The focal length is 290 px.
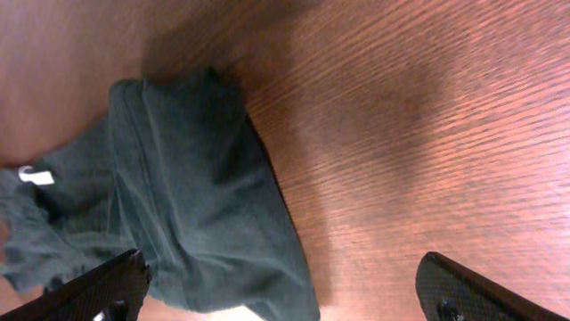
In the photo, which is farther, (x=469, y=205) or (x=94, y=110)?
(x=94, y=110)

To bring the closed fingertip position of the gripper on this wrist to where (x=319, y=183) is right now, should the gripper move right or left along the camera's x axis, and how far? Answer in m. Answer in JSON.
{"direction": "right", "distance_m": 0.021}

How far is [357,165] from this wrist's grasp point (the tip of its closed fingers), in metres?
0.070

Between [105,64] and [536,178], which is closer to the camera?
[536,178]

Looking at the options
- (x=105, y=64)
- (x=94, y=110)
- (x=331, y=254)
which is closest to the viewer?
(x=331, y=254)

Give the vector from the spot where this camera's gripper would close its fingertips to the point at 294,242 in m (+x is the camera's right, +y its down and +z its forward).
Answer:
(0.007, 0.015, 0.079)

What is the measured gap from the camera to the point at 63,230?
321 millimetres

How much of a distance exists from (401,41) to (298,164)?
0.079 meters

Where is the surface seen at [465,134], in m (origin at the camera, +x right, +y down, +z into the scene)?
(0.074, -0.010, 0.116)

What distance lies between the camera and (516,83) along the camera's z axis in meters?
0.102

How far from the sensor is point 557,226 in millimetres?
110

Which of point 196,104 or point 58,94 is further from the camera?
point 58,94

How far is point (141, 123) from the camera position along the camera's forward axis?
7.05 inches

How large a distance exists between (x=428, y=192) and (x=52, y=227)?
39.2 cm

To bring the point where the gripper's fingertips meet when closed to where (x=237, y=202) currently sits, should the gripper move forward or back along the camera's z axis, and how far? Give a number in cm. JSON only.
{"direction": "forward", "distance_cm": 6.4}

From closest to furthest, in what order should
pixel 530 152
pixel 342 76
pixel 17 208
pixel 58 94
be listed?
pixel 530 152
pixel 342 76
pixel 58 94
pixel 17 208

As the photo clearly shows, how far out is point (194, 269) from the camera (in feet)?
0.668

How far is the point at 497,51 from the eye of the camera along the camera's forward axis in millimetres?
102

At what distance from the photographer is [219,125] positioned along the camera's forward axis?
15.3cm

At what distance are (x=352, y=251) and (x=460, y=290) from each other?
9.3 centimetres

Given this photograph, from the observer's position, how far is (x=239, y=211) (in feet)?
0.528

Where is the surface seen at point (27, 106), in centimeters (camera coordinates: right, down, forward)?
(-29.9, -6.2, 33.5)

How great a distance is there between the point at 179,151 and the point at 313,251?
100 mm

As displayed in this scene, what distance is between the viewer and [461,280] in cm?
7.3

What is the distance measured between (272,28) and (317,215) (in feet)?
0.342

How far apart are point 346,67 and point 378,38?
0.057 ft

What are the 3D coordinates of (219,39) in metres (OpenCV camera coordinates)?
(-0.036, -0.068, 0.163)
